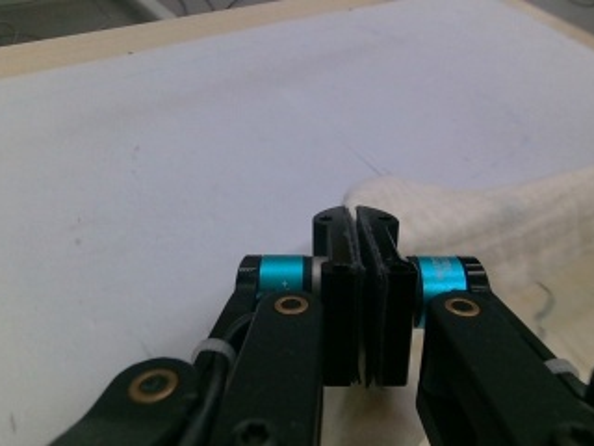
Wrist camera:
1. From the cloth @ (513, 218), how far is pixel (477, 116), in millimetres? A rough figure will do. Answer in JSON.
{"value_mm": 147}
2. What's the distance to pixel (234, 342) from the camera position, in millimetres? A rough figure will do. Answer in JSON.
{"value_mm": 71}
3. Tell me how far into the scene the cloth @ (513, 218) sits, measured from the camera. Report lengths in millimetres. A rough figure will do. Answer in JSON.
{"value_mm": 159}
4. Work out whether pixel (331, 32) or pixel (142, 288) is the more distant one. Answer in JSON.
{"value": "pixel (331, 32)"}
5. In terms of depth, which comes first from the camera: pixel (477, 116) or pixel (387, 166)? Answer in JSON.
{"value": "pixel (387, 166)"}
